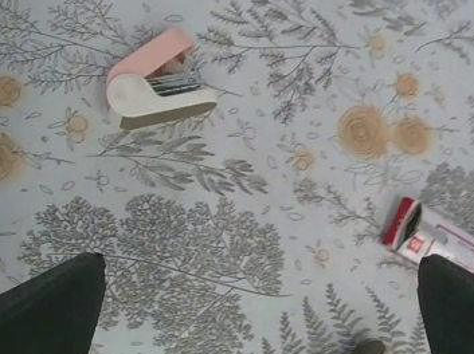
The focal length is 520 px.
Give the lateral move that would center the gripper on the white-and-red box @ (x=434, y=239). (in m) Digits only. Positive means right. 0.117
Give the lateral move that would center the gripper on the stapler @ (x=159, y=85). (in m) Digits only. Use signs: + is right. -0.061
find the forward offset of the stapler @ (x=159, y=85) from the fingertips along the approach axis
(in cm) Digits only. 16.4
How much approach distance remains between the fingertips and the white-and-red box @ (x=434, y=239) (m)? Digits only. 0.127
